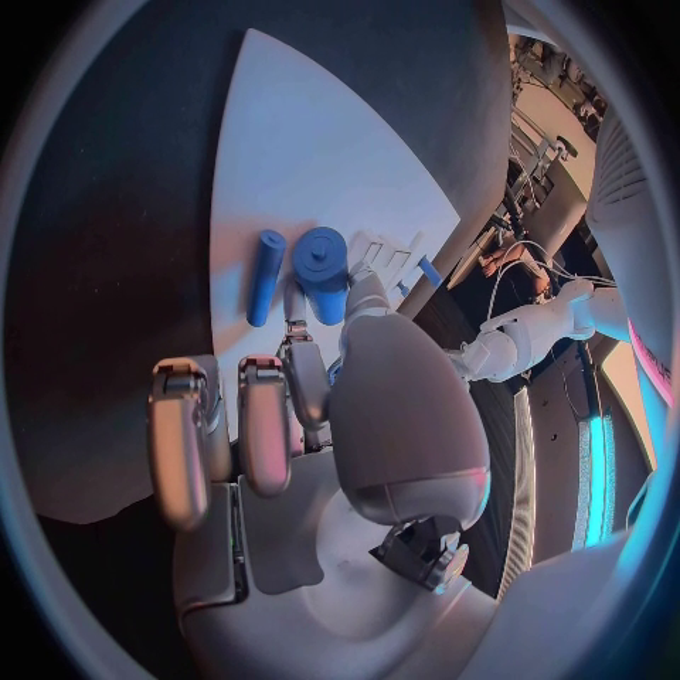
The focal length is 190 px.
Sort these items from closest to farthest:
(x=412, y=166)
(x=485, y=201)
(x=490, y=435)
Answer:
(x=412, y=166) → (x=485, y=201) → (x=490, y=435)

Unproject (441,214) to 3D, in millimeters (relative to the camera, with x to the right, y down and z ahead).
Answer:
(145, -136, 215)

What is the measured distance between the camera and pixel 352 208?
119 mm

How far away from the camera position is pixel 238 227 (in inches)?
3.15

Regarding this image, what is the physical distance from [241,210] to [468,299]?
2.606 metres

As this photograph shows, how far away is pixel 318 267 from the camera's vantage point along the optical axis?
0.356ft

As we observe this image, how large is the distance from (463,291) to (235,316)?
259.0 cm

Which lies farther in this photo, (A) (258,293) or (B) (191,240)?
(A) (258,293)

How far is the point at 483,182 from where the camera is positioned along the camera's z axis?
241 millimetres

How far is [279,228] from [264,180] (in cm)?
2.6

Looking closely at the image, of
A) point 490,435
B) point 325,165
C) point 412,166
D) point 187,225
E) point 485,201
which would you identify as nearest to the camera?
point 187,225

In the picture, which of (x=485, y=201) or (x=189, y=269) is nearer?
(x=189, y=269)

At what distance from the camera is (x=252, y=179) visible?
69 millimetres

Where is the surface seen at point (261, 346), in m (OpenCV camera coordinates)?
(-0.065, 0.005, 0.163)

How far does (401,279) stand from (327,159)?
0.213m

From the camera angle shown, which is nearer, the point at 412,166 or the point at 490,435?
the point at 412,166

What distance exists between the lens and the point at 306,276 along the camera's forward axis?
10.9 cm

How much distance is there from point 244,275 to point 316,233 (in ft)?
0.155

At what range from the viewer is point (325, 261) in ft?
0.356

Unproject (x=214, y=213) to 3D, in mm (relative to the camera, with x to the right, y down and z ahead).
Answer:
(-52, -44, 67)

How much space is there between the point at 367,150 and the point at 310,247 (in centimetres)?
5.9

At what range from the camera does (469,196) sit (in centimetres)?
24.1

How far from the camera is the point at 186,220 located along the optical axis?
0.202ft
